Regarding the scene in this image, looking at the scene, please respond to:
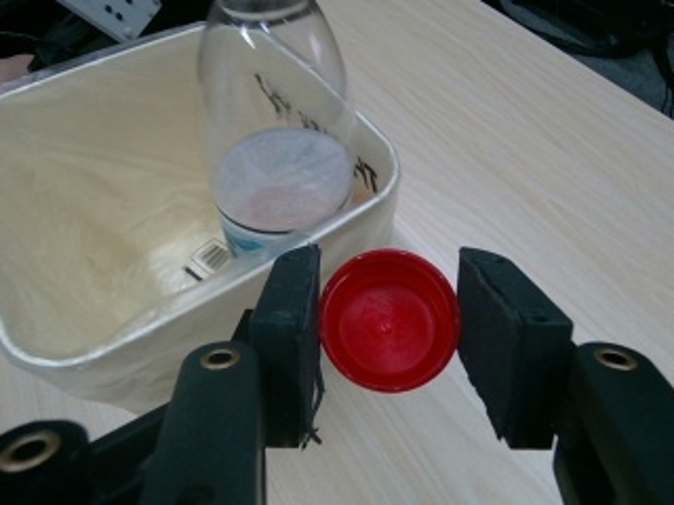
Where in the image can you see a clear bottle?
(270,127)

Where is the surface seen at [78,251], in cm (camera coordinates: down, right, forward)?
(-0.1, -15.7, 28.1)

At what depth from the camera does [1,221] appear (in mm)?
201

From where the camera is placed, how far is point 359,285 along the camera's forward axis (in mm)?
96

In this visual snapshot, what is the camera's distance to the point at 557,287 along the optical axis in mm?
315

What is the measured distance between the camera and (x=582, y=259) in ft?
1.075

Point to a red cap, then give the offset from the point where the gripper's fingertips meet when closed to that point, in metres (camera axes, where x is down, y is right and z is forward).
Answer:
(388, 318), offset (0.007, -0.001, -0.018)

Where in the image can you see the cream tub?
[41,348]

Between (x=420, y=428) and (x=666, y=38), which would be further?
(x=666, y=38)

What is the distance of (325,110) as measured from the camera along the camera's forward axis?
0.161 meters

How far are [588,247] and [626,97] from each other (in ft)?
0.655

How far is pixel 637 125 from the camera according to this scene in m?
0.409

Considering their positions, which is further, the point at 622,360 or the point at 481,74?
the point at 481,74

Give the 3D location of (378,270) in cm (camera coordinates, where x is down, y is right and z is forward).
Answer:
(0.4, 0.9, 9.5)

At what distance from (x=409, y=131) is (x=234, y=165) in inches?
10.83

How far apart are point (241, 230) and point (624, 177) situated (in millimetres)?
338

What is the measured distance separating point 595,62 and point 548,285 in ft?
5.133

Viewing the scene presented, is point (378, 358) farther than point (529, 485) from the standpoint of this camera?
No

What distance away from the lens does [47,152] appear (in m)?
0.241

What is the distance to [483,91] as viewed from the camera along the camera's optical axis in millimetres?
442
